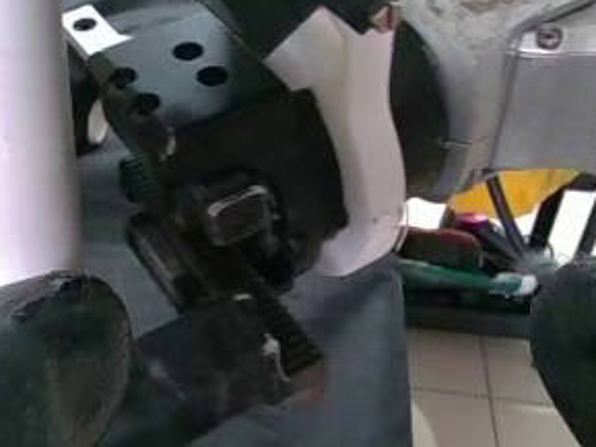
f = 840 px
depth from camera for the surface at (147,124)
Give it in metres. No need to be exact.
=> 0.17 m.
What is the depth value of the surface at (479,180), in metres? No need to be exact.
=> 0.23 m.
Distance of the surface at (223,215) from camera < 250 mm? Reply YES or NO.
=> YES.
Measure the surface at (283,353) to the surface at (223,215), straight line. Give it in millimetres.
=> 30 mm.
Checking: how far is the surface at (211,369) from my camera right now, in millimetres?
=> 160 mm.
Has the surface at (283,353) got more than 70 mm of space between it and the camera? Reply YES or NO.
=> YES.
